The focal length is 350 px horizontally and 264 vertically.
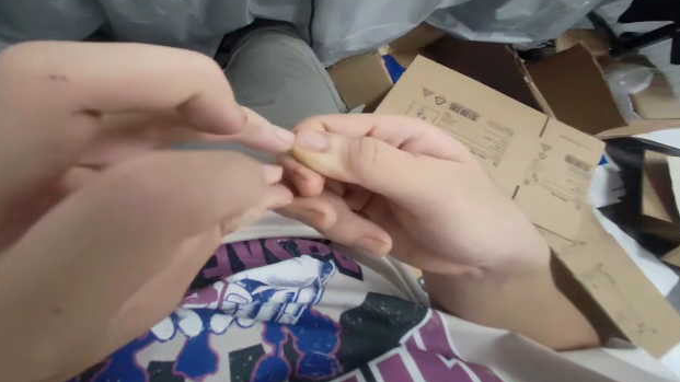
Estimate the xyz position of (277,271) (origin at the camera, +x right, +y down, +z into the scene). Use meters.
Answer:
(-0.046, 0.072, 0.270)

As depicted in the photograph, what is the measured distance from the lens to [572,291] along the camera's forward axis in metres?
0.83

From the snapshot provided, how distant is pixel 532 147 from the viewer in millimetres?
862

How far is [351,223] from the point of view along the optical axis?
0.506ft

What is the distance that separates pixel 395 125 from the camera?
15.3cm

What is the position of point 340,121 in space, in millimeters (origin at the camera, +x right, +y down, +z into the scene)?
(1, -40, 150)

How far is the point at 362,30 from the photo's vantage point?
0.56 m

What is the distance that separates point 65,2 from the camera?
0.917 ft

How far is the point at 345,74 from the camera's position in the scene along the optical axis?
30.02 inches

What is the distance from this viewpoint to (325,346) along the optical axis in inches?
8.89

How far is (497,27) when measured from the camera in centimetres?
79.8

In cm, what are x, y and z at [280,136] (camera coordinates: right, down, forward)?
(-2.0, -2.4, 11.4)
